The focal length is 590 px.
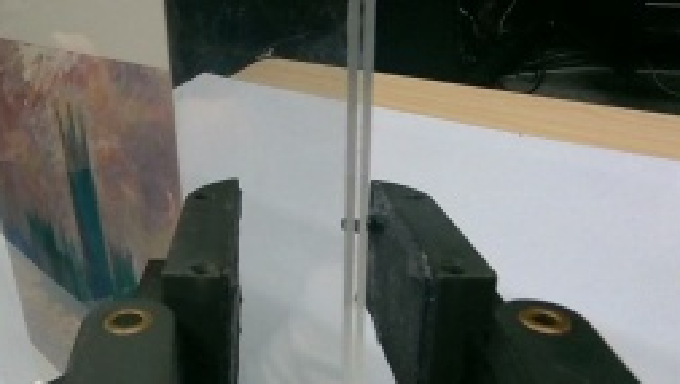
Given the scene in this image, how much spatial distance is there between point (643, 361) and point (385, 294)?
252 mm

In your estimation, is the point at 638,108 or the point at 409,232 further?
the point at 638,108

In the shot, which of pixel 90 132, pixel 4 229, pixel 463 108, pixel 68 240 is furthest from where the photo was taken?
pixel 463 108

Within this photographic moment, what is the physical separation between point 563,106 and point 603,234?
8.09 inches

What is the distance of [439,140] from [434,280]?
16.78 inches

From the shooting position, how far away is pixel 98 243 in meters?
0.183

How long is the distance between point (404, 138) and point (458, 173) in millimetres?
71

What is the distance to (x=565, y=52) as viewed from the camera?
6.612ft

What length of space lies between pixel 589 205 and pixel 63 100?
332 mm

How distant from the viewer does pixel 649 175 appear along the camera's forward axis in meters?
0.412

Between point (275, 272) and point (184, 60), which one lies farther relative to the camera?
point (184, 60)

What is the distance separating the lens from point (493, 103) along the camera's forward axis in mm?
568

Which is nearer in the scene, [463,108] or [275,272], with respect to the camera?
[275,272]

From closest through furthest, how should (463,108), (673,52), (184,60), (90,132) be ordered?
1. (184,60)
2. (90,132)
3. (463,108)
4. (673,52)

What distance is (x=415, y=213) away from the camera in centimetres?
9.2

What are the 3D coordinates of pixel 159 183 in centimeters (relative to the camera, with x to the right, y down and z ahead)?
(-4.9, -0.2, 15.3)

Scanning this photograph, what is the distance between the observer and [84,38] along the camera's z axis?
0.521 ft

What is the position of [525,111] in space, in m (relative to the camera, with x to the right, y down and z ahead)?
(0.162, -0.072, 0.547)

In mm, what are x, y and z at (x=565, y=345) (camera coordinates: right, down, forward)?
(24, 17, 68)

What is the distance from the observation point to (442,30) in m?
1.799

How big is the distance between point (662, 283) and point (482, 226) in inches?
4.01

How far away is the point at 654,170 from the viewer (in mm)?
415

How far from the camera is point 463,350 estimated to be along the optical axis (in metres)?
0.077
